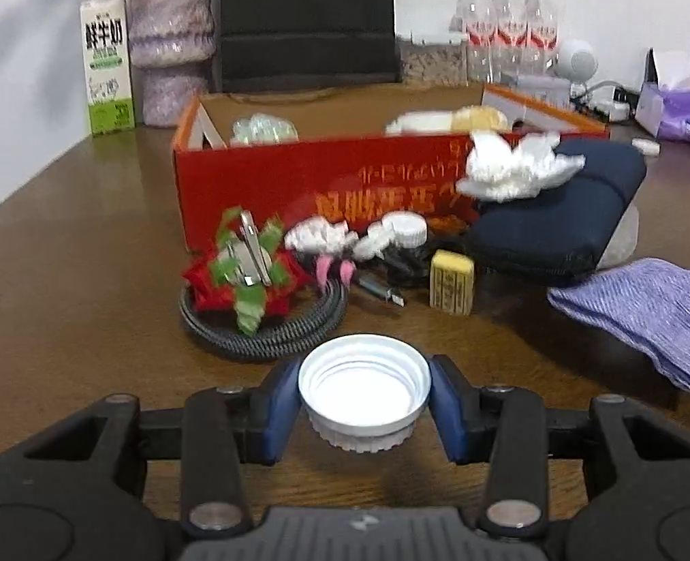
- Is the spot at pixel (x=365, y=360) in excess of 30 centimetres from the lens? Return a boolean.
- False
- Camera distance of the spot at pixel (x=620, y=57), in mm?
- 832 millimetres.
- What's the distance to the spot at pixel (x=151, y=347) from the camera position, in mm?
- 250 millimetres.
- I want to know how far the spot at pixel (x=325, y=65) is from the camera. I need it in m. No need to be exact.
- 0.70 metres.
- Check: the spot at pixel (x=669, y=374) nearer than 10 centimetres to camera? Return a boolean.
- False
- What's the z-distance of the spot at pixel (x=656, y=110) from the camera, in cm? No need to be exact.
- 66 centimetres.
